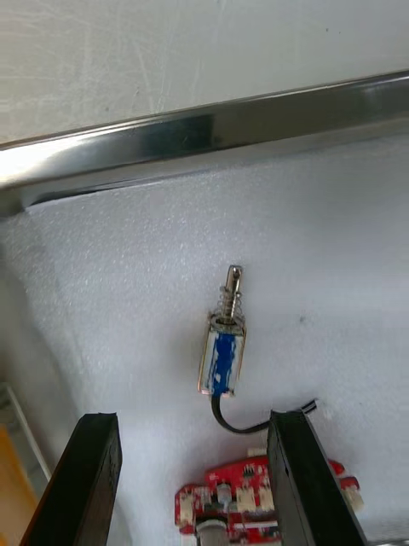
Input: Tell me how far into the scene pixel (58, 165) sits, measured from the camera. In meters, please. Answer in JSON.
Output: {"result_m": 0.092}
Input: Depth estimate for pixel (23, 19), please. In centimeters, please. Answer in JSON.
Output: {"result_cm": 10.6}
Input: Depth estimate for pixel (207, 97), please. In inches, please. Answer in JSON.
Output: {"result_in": 4.6}
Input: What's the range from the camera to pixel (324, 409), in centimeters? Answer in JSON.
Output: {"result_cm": 16.1}
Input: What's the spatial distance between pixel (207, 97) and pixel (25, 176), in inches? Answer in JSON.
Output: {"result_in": 2.6}
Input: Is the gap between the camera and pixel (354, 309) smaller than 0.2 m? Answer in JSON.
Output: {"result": true}
